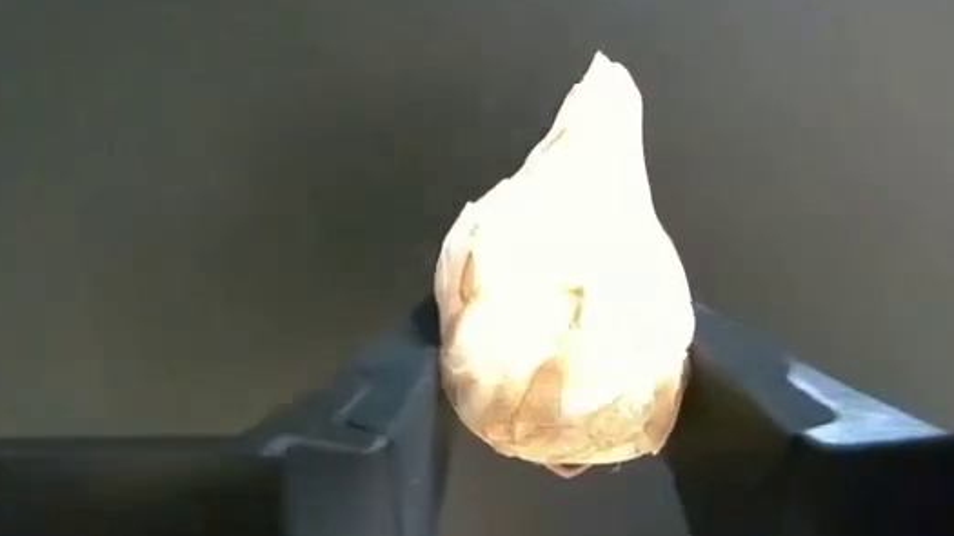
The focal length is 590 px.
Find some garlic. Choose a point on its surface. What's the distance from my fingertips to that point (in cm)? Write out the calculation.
Where the fingertips would meet: at (567, 324), depth ≈ 10.9 cm
Garlic: at (560, 282), depth ≈ 7.7 cm
Ahead = object depth − fingertip depth = 7.7 − 10.9 = -3.2 cm
Right of the fingertips ≈ -0.4 cm
Down from the fingertips ≈ -1.1 cm
Straight-line distance = √(ahead² + right² + down²) = √((-3.2)² + (-0.4)² + (-1.1)²) = 3.4 cm
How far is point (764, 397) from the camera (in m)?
0.068
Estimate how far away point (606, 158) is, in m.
0.085
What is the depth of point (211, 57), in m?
0.127
